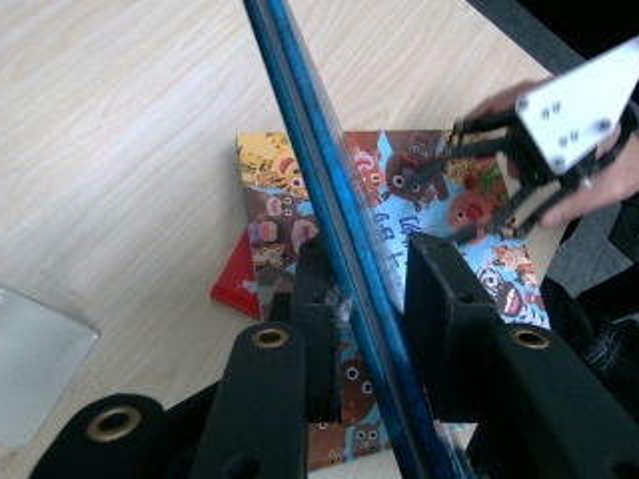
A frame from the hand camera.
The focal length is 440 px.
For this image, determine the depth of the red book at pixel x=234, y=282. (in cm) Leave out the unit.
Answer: 34.9
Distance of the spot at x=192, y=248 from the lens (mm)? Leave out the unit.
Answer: 358
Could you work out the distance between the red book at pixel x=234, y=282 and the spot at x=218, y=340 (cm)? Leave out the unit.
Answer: 4.7
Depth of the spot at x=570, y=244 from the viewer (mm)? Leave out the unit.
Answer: 1340
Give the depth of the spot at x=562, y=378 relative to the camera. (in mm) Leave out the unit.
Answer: 60
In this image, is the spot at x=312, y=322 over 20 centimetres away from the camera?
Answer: No
